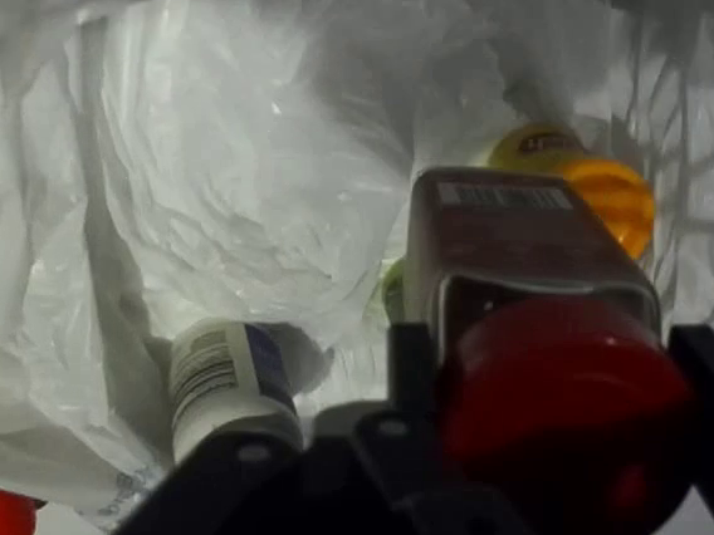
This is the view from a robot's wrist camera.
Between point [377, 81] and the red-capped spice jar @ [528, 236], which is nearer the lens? red-capped spice jar @ [528, 236]
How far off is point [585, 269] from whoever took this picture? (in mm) 170
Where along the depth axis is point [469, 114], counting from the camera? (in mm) 346
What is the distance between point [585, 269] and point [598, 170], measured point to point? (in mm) 151
